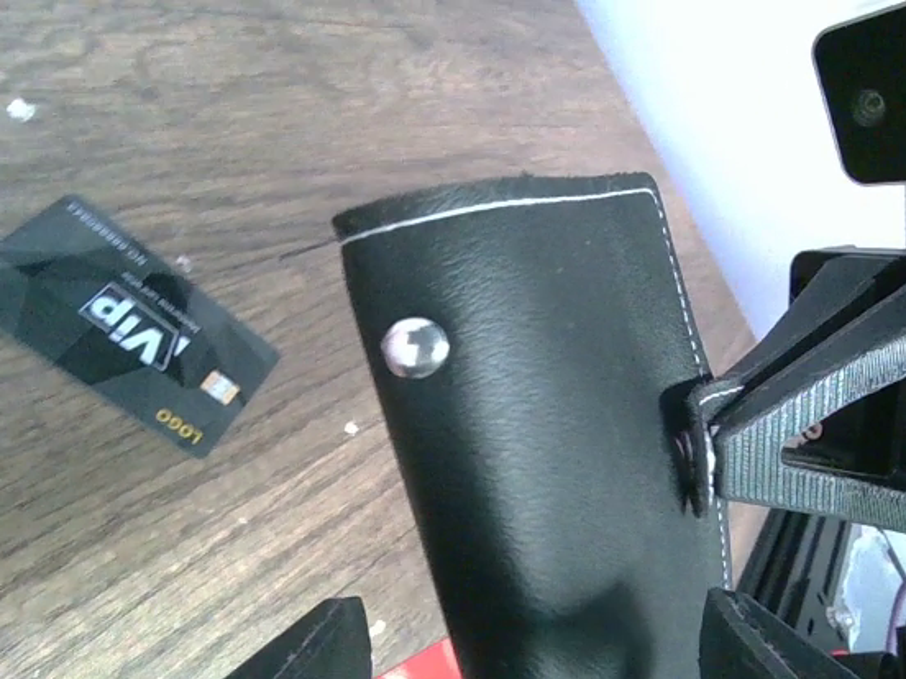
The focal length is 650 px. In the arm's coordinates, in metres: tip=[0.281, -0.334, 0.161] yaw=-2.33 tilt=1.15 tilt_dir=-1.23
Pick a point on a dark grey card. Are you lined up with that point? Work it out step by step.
Dark grey card: pixel (140, 328)
Spot straight below the gripper: (530, 634)
Offset right in the picture ≈ -0.040 m
Offset up in the picture ≈ 0.109 m
Picture right, in the arm's axes = (cos(yaw), sin(yaw)) = (cos(-2.33), sin(-2.33)) = (-0.688, -0.725)
Picture up, in the arm's axes = (-sin(yaw), cos(yaw)) = (0.725, -0.688)
Move = offset right × picture right + offset up × picture up = -0.040 × (-0.688, -0.725) + 0.109 × (0.725, -0.688) = (0.107, -0.046) m
New position = tip + move = (0.281, -0.334) + (0.107, -0.046) = (0.388, -0.380) m
Length of the move = √(0.107² + (-0.046)²) = 0.116 m
Lined up (within 0.02 m)? 0.116 ≥ 0.02, so no
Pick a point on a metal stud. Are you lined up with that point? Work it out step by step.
Metal stud: pixel (414, 345)
Spot straight below the gripper: (530, 634)
Offset right in the picture ≈ -0.031 m
Offset up in the picture ≈ 0.033 m
Picture right, in the arm's axes = (cos(yaw), sin(yaw)) = (cos(-2.33), sin(-2.33)) = (-0.688, -0.725)
Picture up, in the arm's axes = (-sin(yaw), cos(yaw)) = (0.725, -0.688)
Move = offset right × picture right + offset up × picture up = -0.031 × (-0.688, -0.725) + 0.033 × (0.725, -0.688) = (0.045, 0.000) m
New position = tip + move = (0.281, -0.334) + (0.045, 0.000) = (0.326, -0.334) m
Length of the move = √(0.045² + 0.000²) = 0.045 m
Lined up (within 0.02 m)? 0.045 ≥ 0.02, so no
